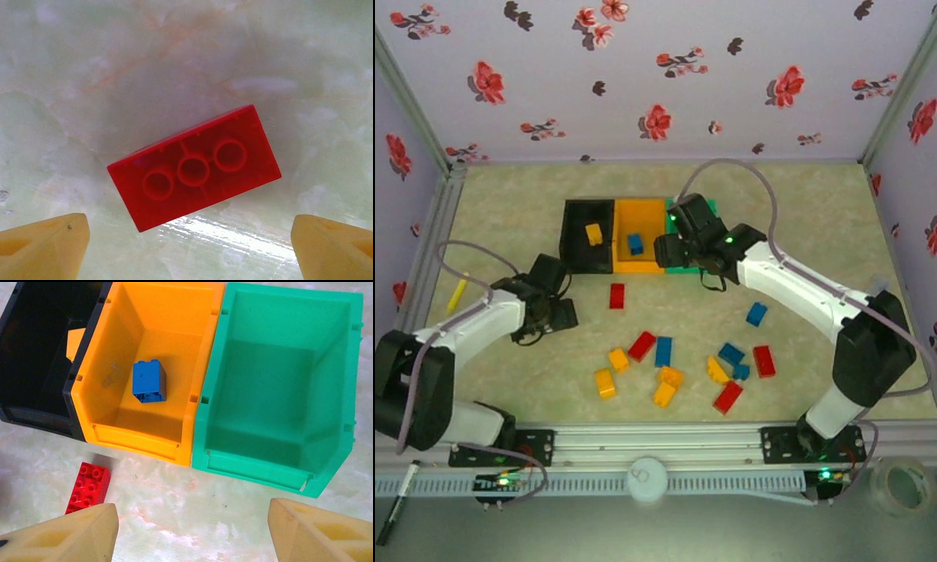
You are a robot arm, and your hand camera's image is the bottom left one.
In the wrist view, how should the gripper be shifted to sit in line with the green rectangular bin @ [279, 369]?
right: 107 mm, then up: 16 mm
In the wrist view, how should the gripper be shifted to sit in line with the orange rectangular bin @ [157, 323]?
left: 41 mm, then up: 66 mm
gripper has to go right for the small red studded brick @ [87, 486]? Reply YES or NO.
NO
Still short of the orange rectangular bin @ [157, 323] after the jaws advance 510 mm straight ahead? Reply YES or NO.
NO
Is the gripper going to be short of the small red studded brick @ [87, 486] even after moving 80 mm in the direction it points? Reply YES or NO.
YES
